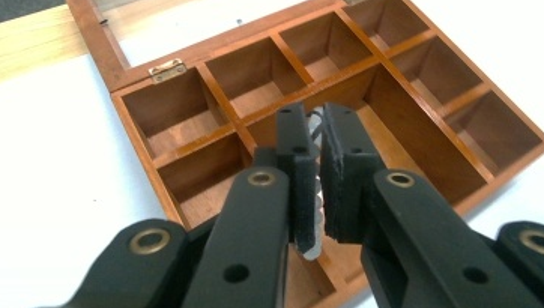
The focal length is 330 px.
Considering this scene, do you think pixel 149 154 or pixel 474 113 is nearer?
pixel 149 154

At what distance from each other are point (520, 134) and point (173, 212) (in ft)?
0.845

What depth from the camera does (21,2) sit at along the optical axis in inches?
45.39

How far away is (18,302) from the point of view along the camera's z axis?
21.5 centimetres

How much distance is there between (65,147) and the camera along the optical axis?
266mm

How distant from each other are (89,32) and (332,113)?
260 mm

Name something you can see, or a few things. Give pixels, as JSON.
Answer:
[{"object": "whitish beaded ring", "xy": [317, 217]}]

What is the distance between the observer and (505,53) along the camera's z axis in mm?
332

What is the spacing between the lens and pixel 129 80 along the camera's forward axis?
0.786 ft

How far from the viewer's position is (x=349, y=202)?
8.7cm

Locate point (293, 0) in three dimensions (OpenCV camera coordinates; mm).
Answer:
(24, -164, 353)

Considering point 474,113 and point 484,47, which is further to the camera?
point 484,47

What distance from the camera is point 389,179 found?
7.8 centimetres

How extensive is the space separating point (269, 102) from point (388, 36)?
141 mm

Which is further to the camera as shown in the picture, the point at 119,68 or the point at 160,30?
the point at 160,30

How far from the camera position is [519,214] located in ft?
0.832

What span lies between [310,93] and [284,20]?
77mm

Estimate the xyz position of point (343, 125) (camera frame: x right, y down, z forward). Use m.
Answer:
(0.022, -0.009, 0.099)
